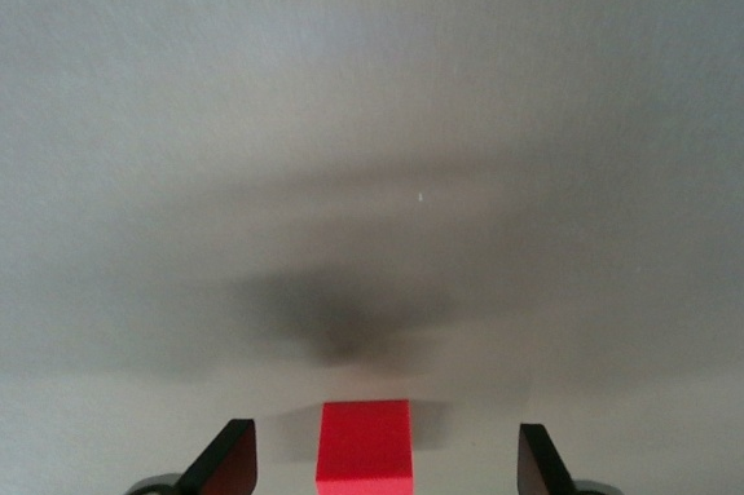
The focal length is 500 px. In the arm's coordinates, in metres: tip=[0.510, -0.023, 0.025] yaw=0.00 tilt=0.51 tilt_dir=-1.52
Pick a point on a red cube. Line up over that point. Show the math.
Red cube: pixel (365, 462)
Spot straight below the gripper: (387, 382)
Offset right in the image ≈ -0.009 m
Offset up in the image ≈ -0.016 m
Image right, in the arm's axes = (cos(yaw), sin(yaw)) = (cos(0.00), sin(0.00)) = (1.000, 0.000)
Image up, in the arm's axes = (-sin(yaw), cos(yaw)) = (0.000, 1.000)
Move = offset right · image right + offset up · image up = -0.009 · (1.000, 0.000) + (-0.016) · (0.000, 1.000) = (-0.009, -0.016) m
New position = tip + move = (0.510, -0.023) + (-0.009, -0.016) = (0.501, -0.039) m
Distance to move = √((-0.009)² + (-0.016)²) = 0.018 m
Already lined up (within 0.02 m)? 0.018 < 0.02, so yes
